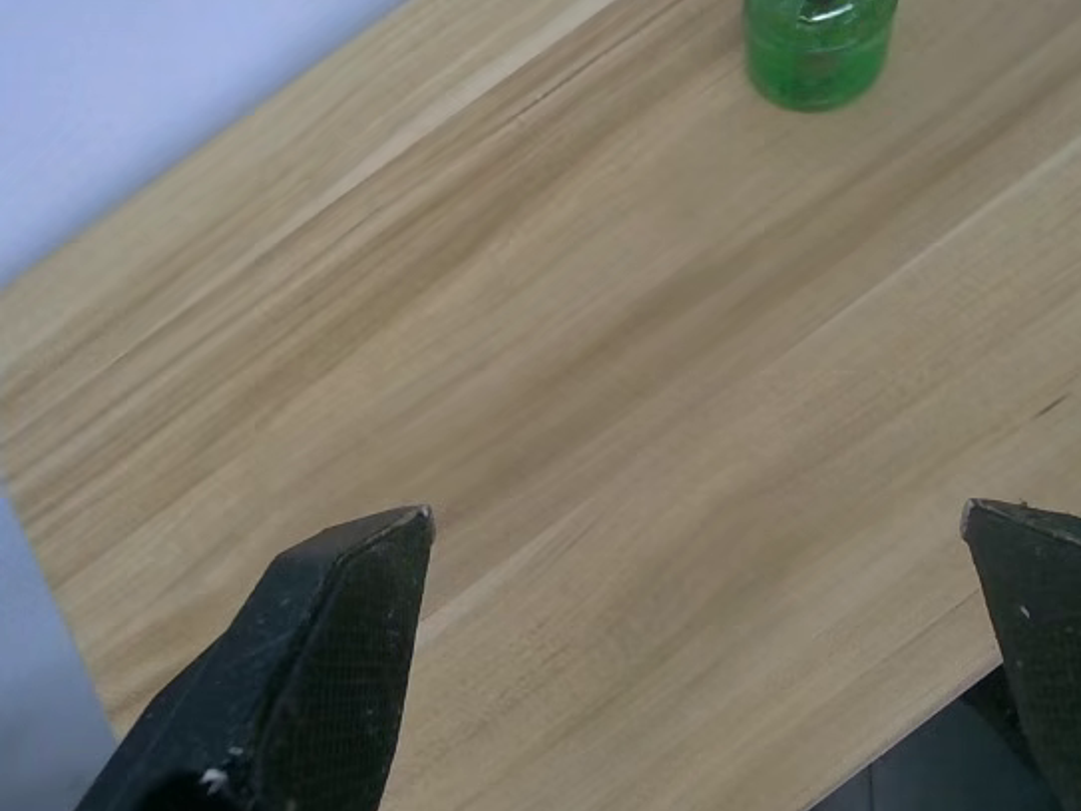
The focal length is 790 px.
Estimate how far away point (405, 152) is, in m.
0.282
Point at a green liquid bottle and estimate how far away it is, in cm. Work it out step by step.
Position in the image: (817, 38)
Edges: (747, 49), (886, 49)
Size in the image = 886 - 747 = 139 px
Real size ≈ 4.3 cm
Distance from the camera = focal length · real size / size in the image = 790 · 4.3 / 139 = 24.4 cm
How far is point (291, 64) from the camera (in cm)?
29.1
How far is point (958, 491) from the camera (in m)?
0.217
